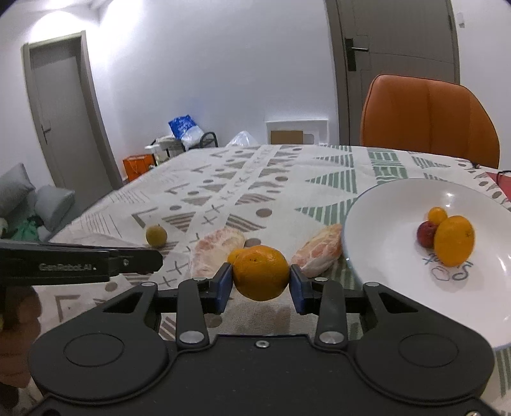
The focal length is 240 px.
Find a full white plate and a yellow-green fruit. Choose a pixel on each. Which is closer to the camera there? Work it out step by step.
Full white plate: pixel (383, 224), depth ≈ 20.9 cm
Yellow-green fruit: pixel (156, 236), depth ≈ 25.0 cm
Compare the depths: 20.9 < 25.0
Answer: full white plate
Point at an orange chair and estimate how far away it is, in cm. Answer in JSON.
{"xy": [428, 118], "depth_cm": 54.9}
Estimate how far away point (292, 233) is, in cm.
24.3
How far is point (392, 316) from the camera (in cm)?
6.1
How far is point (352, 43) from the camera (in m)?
1.17
